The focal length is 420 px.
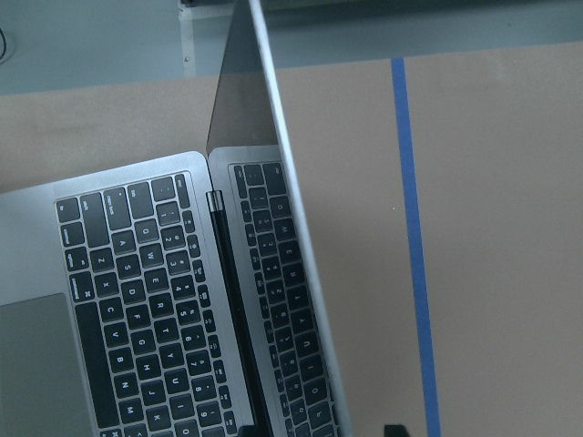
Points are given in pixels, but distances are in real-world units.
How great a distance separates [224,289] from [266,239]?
49mm

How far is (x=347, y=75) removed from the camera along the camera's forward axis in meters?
0.34

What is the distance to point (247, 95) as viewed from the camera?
16.3 cm

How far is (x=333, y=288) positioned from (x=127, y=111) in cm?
21.6

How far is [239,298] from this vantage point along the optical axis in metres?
0.32

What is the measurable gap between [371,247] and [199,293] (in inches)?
5.34

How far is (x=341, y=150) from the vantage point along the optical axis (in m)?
0.33

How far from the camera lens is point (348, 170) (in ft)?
1.09

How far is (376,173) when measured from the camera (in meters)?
0.33

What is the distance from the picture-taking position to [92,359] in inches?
12.55

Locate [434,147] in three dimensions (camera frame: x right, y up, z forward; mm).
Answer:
(111, 57, 330)

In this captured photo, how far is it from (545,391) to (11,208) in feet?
1.41

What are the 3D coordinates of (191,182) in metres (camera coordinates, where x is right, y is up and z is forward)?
(-0.077, 0.029, 0.325)

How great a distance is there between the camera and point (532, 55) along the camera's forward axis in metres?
0.33

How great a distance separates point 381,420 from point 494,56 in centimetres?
29.5

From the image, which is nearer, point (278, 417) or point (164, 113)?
point (278, 417)

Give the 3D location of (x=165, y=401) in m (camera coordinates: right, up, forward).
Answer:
(-0.094, -0.134, 0.314)

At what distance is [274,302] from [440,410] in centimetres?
15.0

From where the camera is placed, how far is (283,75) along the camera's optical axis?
0.34 m
